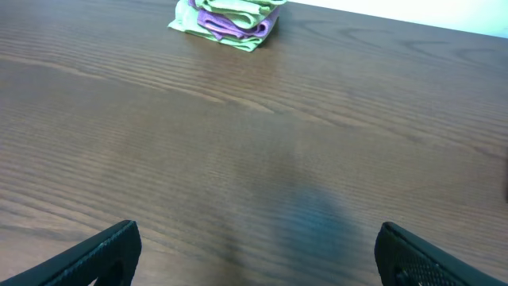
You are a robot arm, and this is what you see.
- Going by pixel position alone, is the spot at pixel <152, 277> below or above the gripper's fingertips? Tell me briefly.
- In the picture, the spot at pixel <152, 277> is below the gripper's fingertips.
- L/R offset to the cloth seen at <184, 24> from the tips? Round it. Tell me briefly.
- It comes to 12 cm to the left.
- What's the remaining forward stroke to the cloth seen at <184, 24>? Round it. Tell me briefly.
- Roughly 38 cm.
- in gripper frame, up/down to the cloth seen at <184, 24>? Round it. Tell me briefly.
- Just 6 cm up.
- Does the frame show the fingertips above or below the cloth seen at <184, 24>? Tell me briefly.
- The fingertips appear below the cloth seen at <184, 24> in the frame.
